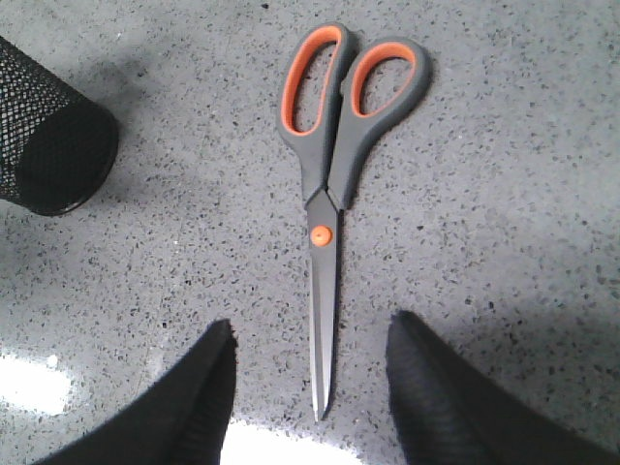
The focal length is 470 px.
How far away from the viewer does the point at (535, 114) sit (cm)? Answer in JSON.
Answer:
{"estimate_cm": 21.8}
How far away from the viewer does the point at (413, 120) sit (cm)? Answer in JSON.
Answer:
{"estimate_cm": 23.9}
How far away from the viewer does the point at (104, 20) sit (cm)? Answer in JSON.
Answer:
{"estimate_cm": 35.4}
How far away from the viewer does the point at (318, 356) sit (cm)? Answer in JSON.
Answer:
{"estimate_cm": 21.3}
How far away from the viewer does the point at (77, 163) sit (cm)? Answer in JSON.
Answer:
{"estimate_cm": 28.6}
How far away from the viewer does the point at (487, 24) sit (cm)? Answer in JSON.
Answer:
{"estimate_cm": 24.3}
